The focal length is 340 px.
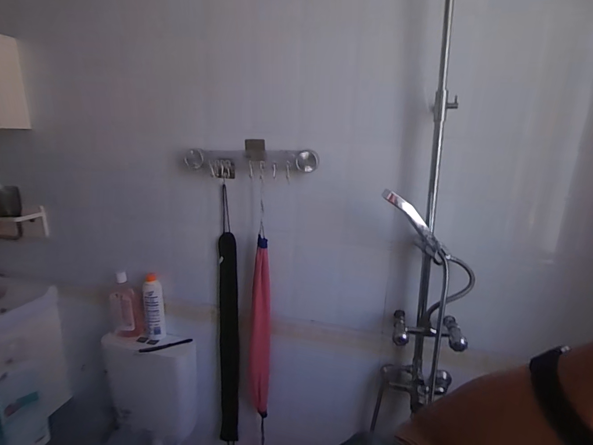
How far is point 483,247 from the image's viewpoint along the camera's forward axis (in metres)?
0.939

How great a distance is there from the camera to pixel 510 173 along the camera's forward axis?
88.4 cm

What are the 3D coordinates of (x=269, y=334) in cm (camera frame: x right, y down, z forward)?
(-9.0, 36.7, 111.6)

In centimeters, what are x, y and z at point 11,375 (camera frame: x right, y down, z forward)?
(-101.6, 54.3, 120.8)

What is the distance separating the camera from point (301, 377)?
1.172 m

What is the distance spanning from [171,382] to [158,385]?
50 mm

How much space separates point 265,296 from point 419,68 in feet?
2.533

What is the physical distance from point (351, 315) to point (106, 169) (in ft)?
3.546

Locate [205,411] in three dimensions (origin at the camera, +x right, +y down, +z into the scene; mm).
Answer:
(-338, 706, 1265)

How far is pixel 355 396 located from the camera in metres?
1.118

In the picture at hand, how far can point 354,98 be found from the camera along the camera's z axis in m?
0.927

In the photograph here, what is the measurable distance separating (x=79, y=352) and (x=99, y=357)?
11.6 centimetres

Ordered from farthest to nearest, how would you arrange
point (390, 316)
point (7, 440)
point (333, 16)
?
point (7, 440), point (390, 316), point (333, 16)

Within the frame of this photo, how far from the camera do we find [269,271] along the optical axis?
3.471ft

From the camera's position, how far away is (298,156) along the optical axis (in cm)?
95.8

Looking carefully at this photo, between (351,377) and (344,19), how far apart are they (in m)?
1.068

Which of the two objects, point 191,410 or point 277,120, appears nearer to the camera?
point 277,120

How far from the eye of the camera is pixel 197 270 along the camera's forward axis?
47.32 inches

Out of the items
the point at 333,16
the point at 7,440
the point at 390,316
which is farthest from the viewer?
the point at 7,440

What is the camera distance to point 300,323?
1.117m

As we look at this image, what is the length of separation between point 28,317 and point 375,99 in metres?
1.426

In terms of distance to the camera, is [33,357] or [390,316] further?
[33,357]
